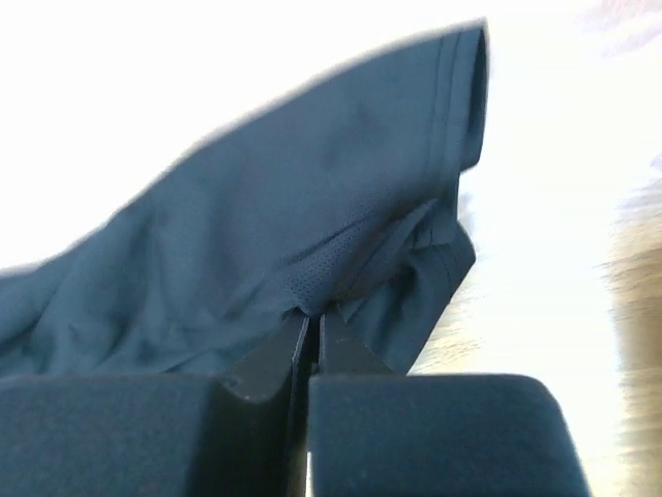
Can you estimate how far the spot at (21, 232) is from the spot at (271, 116)?
[a] 7.7 inches
[b] 15.0 inches
Answer:
[a] 7.7 inches
When you look at this picture and think about how far things are from the camera, which would you say is nearer, the spot at (199, 364) or the spot at (310, 315)?
[a] the spot at (199, 364)
[b] the spot at (310, 315)
Answer:
[b] the spot at (310, 315)
Compute the depth difference, the spot at (21, 232) minus the spot at (271, 116).
[a] 9.7 inches
[b] 4.7 inches
[c] 1.1 inches
[d] 2.3 inches
Answer:
[d] 2.3 inches
Of the spot at (263, 40) and the spot at (35, 246), which one is farther from the camera?
[a] the spot at (263, 40)
[b] the spot at (35, 246)
Answer:
[b] the spot at (35, 246)
quick q: the spot at (457, 351) under 4 inches from the cam?
[a] No
[b] Yes
Answer:
[a] No
